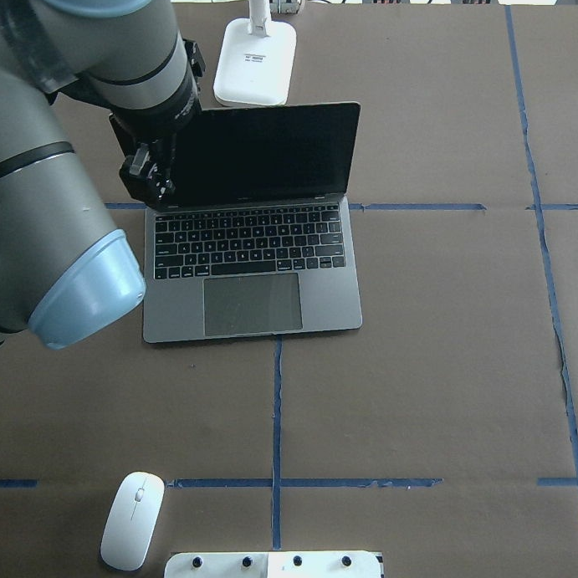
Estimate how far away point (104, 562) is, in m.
0.719
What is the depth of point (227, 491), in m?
0.754
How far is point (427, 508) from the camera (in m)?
0.749
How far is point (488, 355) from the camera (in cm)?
82.1
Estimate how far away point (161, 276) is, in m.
0.849
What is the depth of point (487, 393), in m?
0.799
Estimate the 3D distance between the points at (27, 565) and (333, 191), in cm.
64.7
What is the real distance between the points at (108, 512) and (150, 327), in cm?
24.2
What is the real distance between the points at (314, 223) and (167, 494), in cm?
42.7
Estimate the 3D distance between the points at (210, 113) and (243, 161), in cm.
12.8
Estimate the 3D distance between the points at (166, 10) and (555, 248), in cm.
70.1
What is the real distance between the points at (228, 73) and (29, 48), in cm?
66.3
